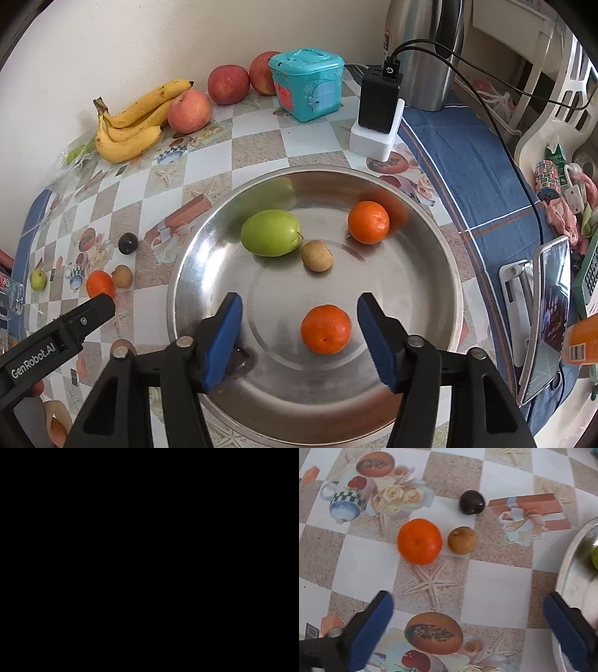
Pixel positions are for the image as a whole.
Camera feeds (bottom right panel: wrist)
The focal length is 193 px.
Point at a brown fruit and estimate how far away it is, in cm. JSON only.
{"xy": [462, 540], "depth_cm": 16.8}
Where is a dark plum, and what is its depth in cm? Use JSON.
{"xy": [472, 502], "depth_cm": 18.4}
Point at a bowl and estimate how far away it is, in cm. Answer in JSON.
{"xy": [582, 598], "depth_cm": 18.6}
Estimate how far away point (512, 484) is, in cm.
22.0
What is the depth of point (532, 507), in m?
0.214
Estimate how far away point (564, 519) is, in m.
0.215
